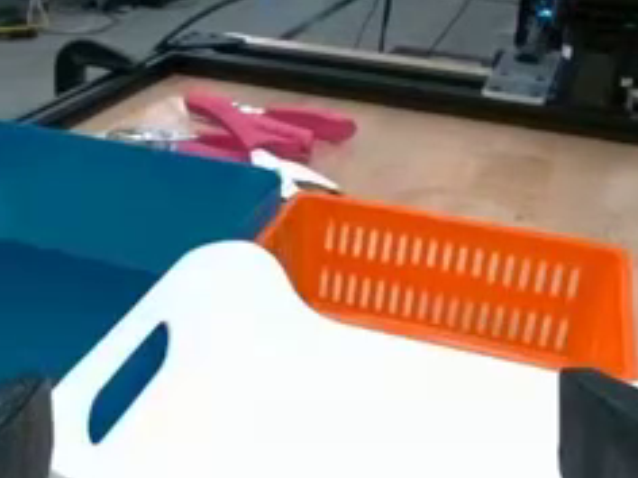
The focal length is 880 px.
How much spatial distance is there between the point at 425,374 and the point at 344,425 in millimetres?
36

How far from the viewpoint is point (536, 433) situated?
0.32 meters

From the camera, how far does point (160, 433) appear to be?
0.924ft

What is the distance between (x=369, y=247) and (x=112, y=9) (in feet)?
12.88

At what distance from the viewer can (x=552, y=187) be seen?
2.158 ft

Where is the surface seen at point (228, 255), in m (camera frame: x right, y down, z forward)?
(-0.033, 0.006, 0.310)

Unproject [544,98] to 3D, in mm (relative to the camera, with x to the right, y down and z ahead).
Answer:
(188, -119, 767)

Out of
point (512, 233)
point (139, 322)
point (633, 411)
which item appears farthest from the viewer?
point (512, 233)

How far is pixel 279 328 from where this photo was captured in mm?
313

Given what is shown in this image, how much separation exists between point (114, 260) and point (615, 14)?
1.474 ft

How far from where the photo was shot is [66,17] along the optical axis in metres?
4.00

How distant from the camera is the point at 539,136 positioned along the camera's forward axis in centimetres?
76.2

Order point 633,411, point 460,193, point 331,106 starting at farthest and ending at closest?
point 331,106
point 460,193
point 633,411

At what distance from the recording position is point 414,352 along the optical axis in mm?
322

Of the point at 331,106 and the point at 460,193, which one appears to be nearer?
the point at 460,193

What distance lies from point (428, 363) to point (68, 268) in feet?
0.76

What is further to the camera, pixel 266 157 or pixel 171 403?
pixel 266 157

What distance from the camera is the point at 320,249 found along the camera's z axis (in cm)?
44.3

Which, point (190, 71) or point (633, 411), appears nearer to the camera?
point (633, 411)

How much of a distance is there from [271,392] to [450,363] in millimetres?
65

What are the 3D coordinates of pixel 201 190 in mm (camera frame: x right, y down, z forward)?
(-62, -25, 456)

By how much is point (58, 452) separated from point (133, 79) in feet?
1.98

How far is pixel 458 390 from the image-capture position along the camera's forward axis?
12.61 inches
